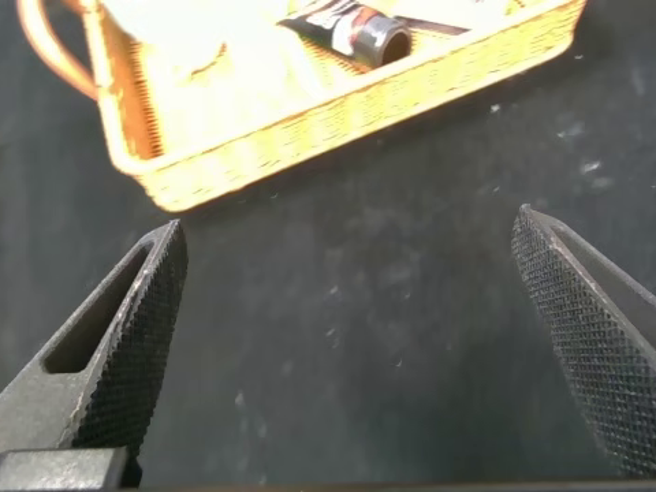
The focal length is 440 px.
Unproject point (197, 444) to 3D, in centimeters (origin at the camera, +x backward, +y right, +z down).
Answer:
(-31.2, -9.3, 14.2)

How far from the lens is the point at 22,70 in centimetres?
48.8

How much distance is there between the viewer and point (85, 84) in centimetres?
35.7

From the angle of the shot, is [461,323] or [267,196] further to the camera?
[267,196]

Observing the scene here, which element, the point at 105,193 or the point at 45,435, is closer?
the point at 45,435

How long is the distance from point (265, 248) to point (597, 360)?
11.70 inches

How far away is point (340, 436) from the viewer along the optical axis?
301 mm

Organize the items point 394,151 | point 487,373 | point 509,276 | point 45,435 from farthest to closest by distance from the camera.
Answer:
point 394,151 > point 509,276 > point 487,373 > point 45,435

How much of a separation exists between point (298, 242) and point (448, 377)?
6.03 inches

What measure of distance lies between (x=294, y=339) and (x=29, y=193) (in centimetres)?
30.9

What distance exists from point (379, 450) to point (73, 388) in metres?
0.261

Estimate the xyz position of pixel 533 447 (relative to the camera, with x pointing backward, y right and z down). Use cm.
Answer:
(-28.3, 13.1, 12.8)

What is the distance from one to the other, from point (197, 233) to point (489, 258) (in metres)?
0.240

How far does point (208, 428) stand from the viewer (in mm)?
315

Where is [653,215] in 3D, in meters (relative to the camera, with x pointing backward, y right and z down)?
(-0.328, 0.239, -0.023)

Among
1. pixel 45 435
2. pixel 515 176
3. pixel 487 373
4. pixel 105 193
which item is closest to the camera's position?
pixel 45 435

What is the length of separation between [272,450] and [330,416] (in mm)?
46

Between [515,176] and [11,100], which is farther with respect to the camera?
[11,100]

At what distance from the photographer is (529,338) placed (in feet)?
1.011

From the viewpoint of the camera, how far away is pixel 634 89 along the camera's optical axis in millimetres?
367

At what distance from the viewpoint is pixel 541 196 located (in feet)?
1.137

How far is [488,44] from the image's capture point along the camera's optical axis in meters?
0.345

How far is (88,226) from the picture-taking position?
15.67 inches
